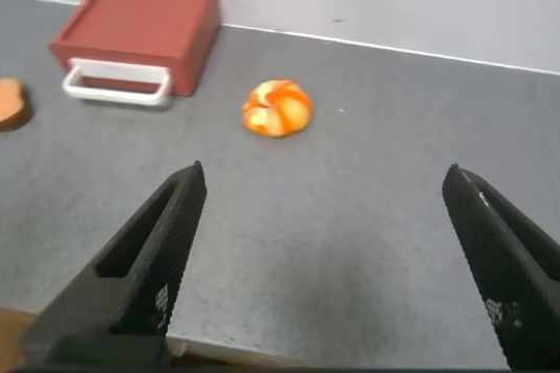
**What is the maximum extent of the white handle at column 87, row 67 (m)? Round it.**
0.16 m

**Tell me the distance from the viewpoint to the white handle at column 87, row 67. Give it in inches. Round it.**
20 in

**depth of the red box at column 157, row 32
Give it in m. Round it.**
0.52 m

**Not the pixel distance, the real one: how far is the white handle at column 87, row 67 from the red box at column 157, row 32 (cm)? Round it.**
12 cm

